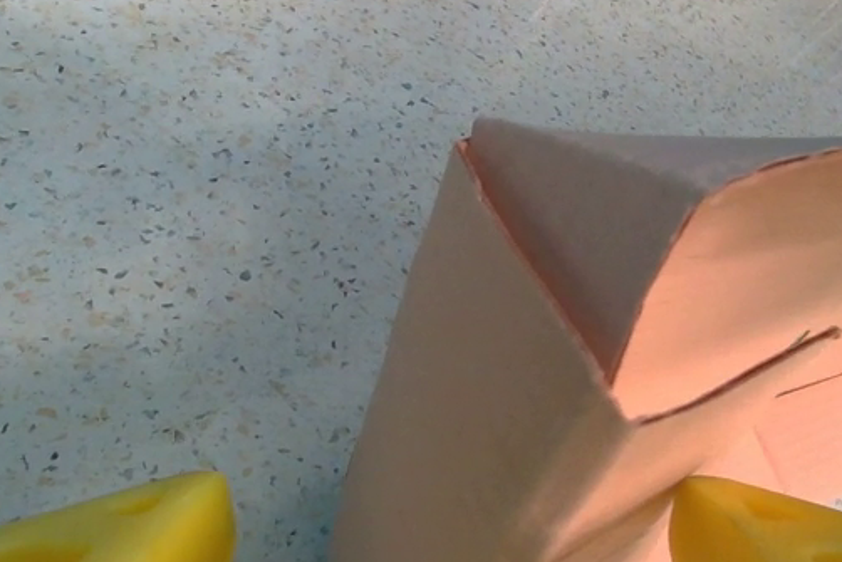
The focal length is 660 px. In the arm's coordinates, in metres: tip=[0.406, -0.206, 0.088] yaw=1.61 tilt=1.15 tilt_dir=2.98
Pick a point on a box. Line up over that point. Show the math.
Box: at (542, 369)
Going straight down, the gripper lands at: (449, 509)
Offset right in the image ~ -0.005 m (as if seen from straight overhead; perspective puts the point's pixel right of the landing spot)
Offset up in the image ~ 0.004 m
Image right, in the arm's axes = (cos(yaw), sin(yaw)) = (cos(1.61), sin(1.61)) = (-0.039, 0.999)
Image up, in the arm's axes = (-sin(yaw), cos(yaw)) = (-0.999, -0.039)
Move = offset right * image right + offset up * image up = -0.005 * (-0.039, 0.999) + 0.004 * (-0.999, -0.039) = (-0.004, -0.005) m
Goal = tip + move = (0.406, -0.206) + (-0.004, -0.005) = (0.402, -0.211) m
Distance to move = sqrt((-0.004)**2 + (-0.005)**2) = 0.006 m
Lined up before moving (within 0.02 m)? 0.006 < 0.02, so yes
